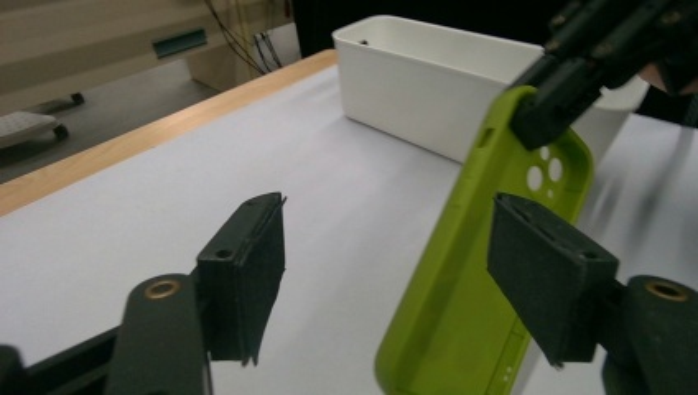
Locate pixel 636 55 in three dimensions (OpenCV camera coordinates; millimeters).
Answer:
(122, -61, 151)

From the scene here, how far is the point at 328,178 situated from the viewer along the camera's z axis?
346mm

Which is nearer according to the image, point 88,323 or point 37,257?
point 88,323

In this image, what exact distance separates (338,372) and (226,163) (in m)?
0.24

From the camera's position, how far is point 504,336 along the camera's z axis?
0.581 feet

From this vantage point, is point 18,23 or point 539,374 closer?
point 539,374

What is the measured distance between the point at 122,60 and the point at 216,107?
1060 mm

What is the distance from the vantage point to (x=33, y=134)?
1.49 meters

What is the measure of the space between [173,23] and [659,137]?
1512 mm

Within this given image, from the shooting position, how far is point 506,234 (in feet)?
0.30

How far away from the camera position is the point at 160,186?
342 mm

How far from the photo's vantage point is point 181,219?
30.9 centimetres

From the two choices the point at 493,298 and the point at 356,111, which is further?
the point at 356,111

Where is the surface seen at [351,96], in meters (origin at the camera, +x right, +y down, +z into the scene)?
(0.002, -0.113, 0.397)

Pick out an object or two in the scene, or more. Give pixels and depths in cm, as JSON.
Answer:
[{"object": "case", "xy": [460, 278], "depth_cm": 16.0}]

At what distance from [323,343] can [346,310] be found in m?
0.03

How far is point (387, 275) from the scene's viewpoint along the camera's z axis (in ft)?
0.85

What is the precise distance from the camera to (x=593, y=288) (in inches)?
2.63
